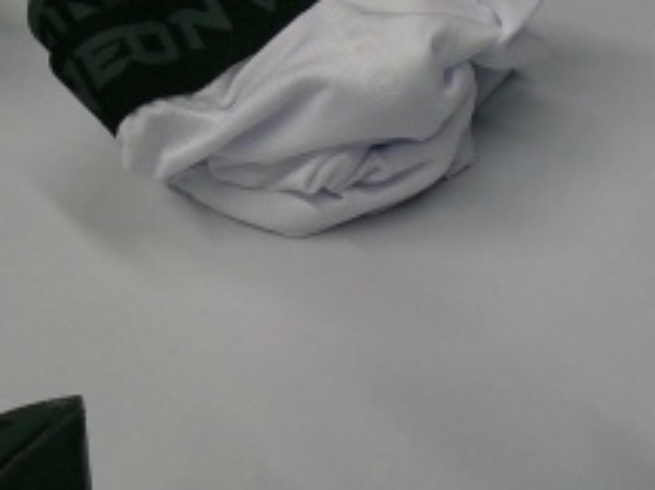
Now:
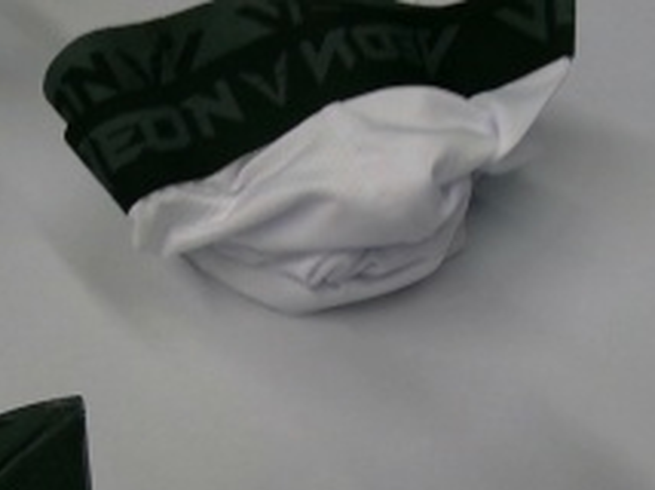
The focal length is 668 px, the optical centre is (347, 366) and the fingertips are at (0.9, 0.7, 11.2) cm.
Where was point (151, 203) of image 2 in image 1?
[139, 118]
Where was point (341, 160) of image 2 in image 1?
[334, 45]
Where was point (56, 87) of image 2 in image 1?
[39, 12]
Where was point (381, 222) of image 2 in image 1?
[380, 105]
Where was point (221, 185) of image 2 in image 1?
[213, 98]
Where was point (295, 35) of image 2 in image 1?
out of view
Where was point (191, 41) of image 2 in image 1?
out of view
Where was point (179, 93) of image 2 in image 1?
[164, 8]
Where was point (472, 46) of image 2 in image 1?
out of view
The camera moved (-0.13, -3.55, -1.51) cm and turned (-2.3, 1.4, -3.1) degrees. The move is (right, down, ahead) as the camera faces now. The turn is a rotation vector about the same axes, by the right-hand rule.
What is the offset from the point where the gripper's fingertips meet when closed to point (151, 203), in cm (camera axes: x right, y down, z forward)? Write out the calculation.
Same point in image 1: (139, 118)
Lens distortion: small
Corrected for the turn = (139, 118) rotated by (2.3, -1.4, 3.1) degrees = (132, 73)
Parallax in y = 73 - 203 = -130 px
Pixels from centre = 73 - 366 = -293 px
Depth = (focal length * move down - pixels from centre * move ahead) / parallax = (668 * (-3.55) - (-293) * (-1.51)) / (-130) = (-2371.4 - 442.43) / (-130) = -2813.83 / (-130) = 21.6 cm
Right of the camera = (x - centre x) * depth / focal length = (151 - 347) * 21.6 / 668 = -6.3 cm
Down from the camera = (y - centre y) * depth / focal length = (203 - 366) * 21.6 / 668 = -5.3 cm
Offset = (right, down, depth) - fingertips = (-6.3, -5.3, 21.6) - (0.9, 0.7, 11.2) = (-7.2, -6.0, 10.4) cm
Would the fingertips close on that exact spot? no
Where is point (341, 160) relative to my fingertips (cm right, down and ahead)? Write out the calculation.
Same point in image 1: (334, 45)
Lens distortion: small
Corrected for the turn = (334, 45) rotated by (2.3, -1.4, 3.1) degrees = (336, 10)
Parallax in y = 10 - 160 = -150 px
Pixels from centre = 10 - 366 = -356 px
Depth = (focal length * move down - pixels from centre * move ahead) / parallax = (668 * (-3.55) - (-356) * (-1.51)) / (-150) = (-2371.4 - 537.56) / (-150) = -2908.96 / (-150) = 19.4 cm
Right of the camera = (x - centre x) * depth / focal length = (341 - 347) * 19.4 / 668 = -0.2 cm
Down from the camera = (y - centre y) * depth / focal length = (160 - 366) * 19.4 / 668 = -6.0 cm
Offset = (right, down, depth) - fingertips = (-0.2, -6.0, 19.4) - (0.9, 0.7, 11.2) = (-1.1, -6.7, 8.2) cm
Would the fingertips close on that exact spot? no
